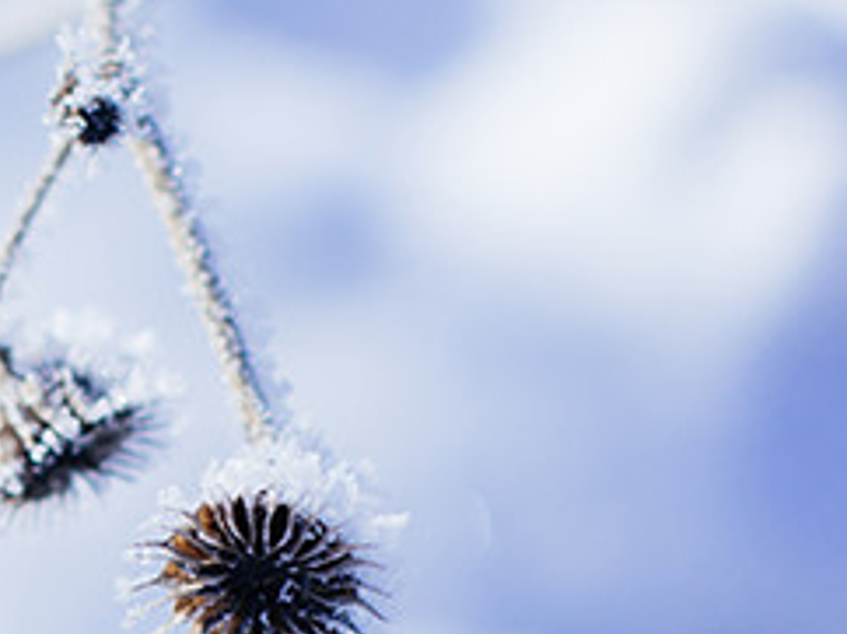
### Estimate the thin twig near x=201, y=274's real width, not how big it looks in the image. Report lengths in millimeters. Digits only.
3

